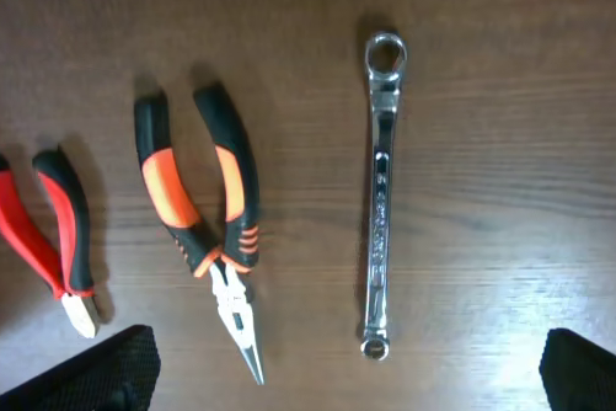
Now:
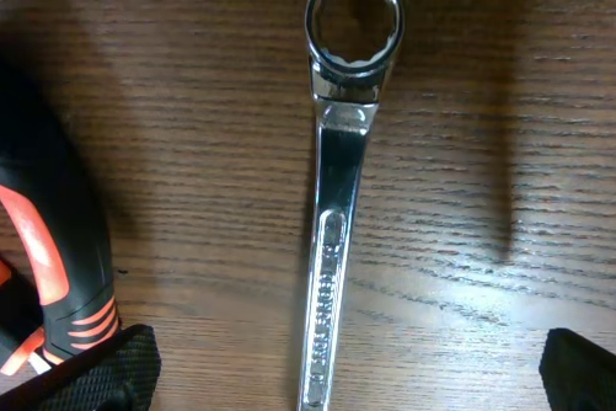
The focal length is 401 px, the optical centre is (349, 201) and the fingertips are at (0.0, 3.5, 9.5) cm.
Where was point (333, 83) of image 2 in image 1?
[378, 84]
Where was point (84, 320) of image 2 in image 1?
[247, 232]
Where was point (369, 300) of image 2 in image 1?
[407, 219]
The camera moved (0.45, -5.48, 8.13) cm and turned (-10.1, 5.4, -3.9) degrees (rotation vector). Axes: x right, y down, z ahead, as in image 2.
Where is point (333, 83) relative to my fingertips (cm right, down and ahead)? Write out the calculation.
In image 1: (378, 84)
Lens distortion: small
With the camera's turn undone = (378, 84) rotated by (10.1, -5.4, 3.9) degrees = (352, 4)
Parallax in y = 4 − 83 = -79 px
Pixels from centre = 4 − 201 = -197 px
Depth = (focal length × move down − pixels from centre × move ahead) ÷ parallax = (401 × (-5.48) − (-197) × 8.13) ÷ (-79) = (-2197.48 − (-1601.61)) ÷ (-79) = -595.87 ÷ (-79) = 7.5 cm
Right of the camera = (x − centre x) × depth ÷ focal length = (333 − 349) × 7.5 ÷ 401 = -0.3 cm
Down from the camera = (y − centre y) × depth ÷ focal length = (83 − 201) × 7.5 ÷ 401 = -2.2 cm
From the fingertips = (right, down, depth) − fingertips = (-0.3, -2.2, 7.5) − (0.0, 3.5, 9.5) = (-0.3, -5.7, -2.0) cm
If I closed now, would that point be between the fingertips? no
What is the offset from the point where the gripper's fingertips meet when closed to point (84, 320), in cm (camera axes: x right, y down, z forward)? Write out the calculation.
In image 1: (247, 232)
Lens distortion: small
With the camera's turn undone = (247, 232) rotated by (10.1, -5.4, 3.9) degrees = (206, 152)
Parallax in y = 152 − 320 = -168 px
Pixels from centre = 152 − 201 = -49 px
Depth = (focal length × move down − pixels from centre × move ahead) ÷ parallax = (401 × (-5.48) − (-49) × 8.13) ÷ (-168) = (-2197.48 − (-398.37)) ÷ (-168) = -1799.11 ÷ (-168) = 10.7 cm
Right of the camera = (x − centre x) × depth ÷ focal length = (84 − 349) × 10.7 ÷ 401 = -7.1 cm
Down from the camera = (y − centre y) × depth ÷ focal length = (320 − 201) × 10.7 ÷ 401 = 3.2 cm
From the fingertips = (right, down, depth) − fingertips = (-7.1, 3.2, 10.7) − (0.0, 3.5, 9.5) = (-7.1, -0.3, 1.2) cm
If I closed now, would that point be between the fingertips? no
